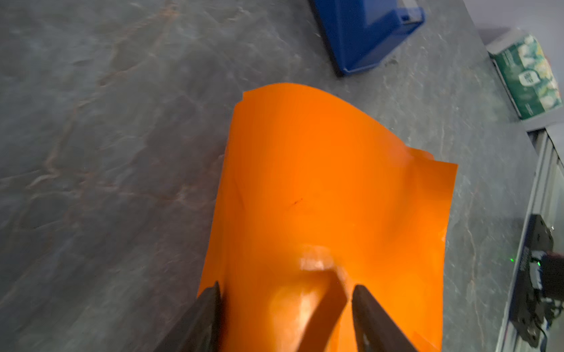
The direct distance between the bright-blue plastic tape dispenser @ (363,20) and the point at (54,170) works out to 24 centimetres.
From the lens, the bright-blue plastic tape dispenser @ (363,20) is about 19 centimetres away.
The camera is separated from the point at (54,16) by 13 centimetres.
